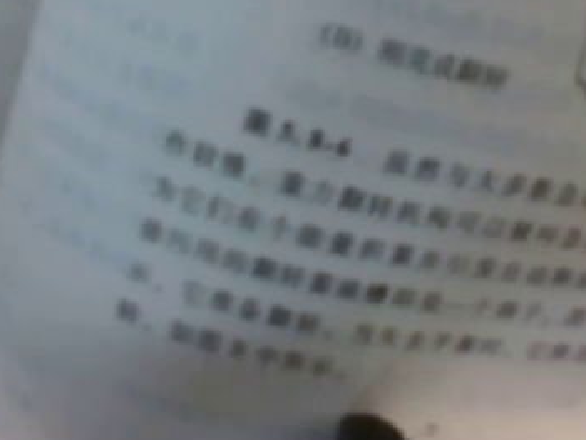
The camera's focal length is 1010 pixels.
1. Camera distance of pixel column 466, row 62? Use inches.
4.8 in
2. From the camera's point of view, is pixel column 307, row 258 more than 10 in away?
nope
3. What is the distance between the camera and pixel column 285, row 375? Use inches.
5.0 in
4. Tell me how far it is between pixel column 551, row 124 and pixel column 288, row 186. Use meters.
0.032 m
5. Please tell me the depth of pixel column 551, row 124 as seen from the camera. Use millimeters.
125 mm
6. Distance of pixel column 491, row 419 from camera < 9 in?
yep
